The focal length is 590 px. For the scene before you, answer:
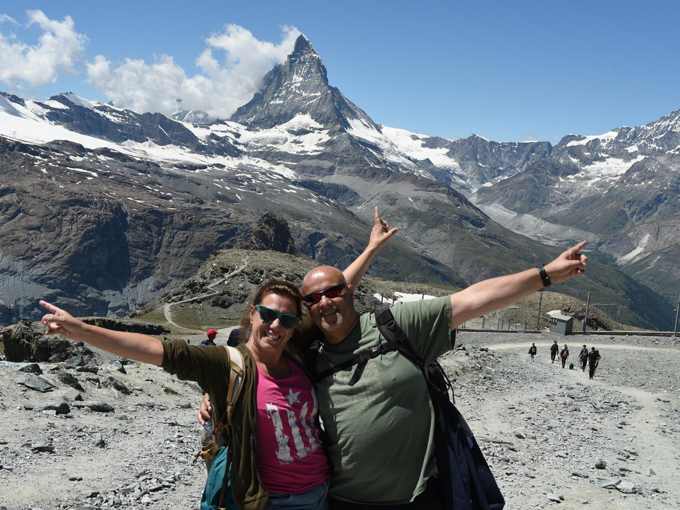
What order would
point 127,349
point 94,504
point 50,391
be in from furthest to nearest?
point 50,391 > point 94,504 > point 127,349

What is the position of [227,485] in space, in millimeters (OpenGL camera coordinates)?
(-1002, -2058, -5238)

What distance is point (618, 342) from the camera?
6189 cm

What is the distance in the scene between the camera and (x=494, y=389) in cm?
3100

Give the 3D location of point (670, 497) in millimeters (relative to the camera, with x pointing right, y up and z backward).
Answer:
(7928, -5822, -14332)

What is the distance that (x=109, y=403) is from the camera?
778 inches

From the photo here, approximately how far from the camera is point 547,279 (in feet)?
18.0

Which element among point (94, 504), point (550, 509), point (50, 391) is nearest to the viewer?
point (94, 504)

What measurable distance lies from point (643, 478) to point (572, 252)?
1324 centimetres

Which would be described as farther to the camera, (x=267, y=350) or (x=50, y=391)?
(x=50, y=391)

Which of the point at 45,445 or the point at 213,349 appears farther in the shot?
the point at 45,445

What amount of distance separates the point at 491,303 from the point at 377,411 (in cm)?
146

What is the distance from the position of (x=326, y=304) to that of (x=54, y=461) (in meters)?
10.7

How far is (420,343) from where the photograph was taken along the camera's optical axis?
5.63m

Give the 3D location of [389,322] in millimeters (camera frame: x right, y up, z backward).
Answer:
(465, -647, -5614)

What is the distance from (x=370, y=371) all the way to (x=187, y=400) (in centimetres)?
1986

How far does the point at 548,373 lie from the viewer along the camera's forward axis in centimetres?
3972

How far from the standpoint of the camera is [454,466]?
5.62 metres

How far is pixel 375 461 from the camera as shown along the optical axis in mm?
5552

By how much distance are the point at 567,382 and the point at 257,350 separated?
1359 inches

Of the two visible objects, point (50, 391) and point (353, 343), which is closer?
point (353, 343)

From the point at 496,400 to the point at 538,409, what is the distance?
2405mm

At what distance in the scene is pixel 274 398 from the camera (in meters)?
5.30
